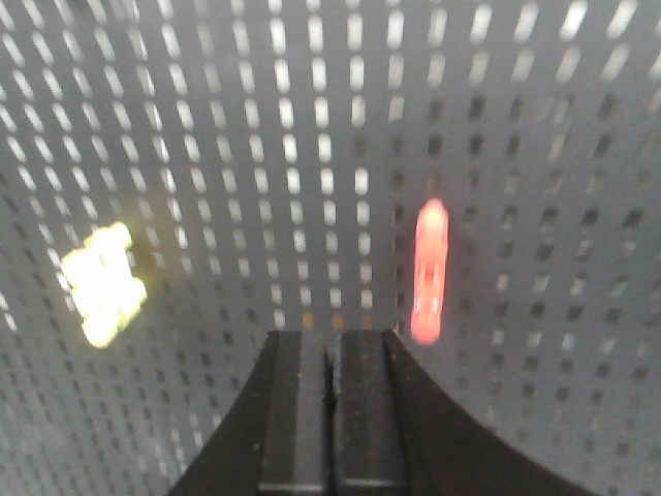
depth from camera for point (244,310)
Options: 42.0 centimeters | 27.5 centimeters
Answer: 27.5 centimeters
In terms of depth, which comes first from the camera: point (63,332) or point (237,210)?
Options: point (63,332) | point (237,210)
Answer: point (237,210)
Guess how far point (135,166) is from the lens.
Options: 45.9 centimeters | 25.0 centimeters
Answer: 25.0 centimeters
